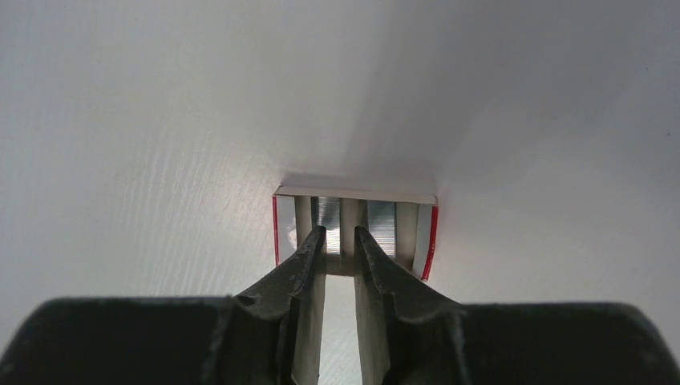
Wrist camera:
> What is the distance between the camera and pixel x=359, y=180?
Roughly 14.6cm.
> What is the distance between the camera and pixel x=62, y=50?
Roughly 13.8cm.
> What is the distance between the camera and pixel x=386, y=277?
Roughly 8.9cm.
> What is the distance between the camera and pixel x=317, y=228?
Roughly 13.6cm.
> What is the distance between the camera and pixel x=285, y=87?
Roughly 13.4cm.
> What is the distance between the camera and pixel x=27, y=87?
Roughly 14.6cm.
